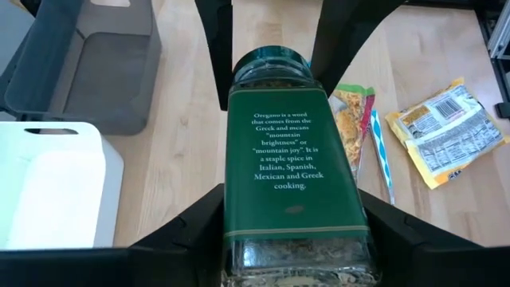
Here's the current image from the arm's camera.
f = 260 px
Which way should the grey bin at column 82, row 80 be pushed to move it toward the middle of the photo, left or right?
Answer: Right
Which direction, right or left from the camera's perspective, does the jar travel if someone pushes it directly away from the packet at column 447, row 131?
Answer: Left
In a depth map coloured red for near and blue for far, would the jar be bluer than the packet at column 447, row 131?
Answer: No
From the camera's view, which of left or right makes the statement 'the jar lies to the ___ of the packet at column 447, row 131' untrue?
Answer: Right
